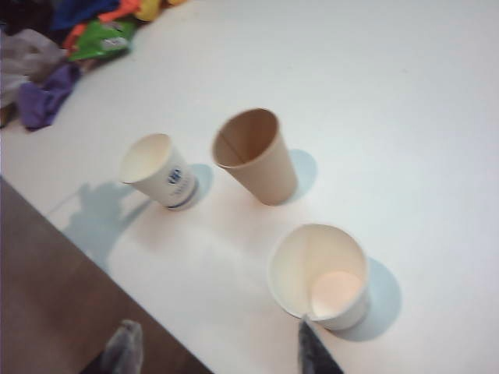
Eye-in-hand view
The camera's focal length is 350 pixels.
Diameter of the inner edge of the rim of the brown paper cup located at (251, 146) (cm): 6.8
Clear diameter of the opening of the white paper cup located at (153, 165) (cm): 6.5
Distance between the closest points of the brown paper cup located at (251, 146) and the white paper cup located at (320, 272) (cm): 7.9
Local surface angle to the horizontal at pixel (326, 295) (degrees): 1
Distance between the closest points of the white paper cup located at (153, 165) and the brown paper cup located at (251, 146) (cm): 6.0
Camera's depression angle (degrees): 47
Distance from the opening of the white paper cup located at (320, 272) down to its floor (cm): 8.4
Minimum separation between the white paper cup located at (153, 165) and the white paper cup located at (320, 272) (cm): 17.7
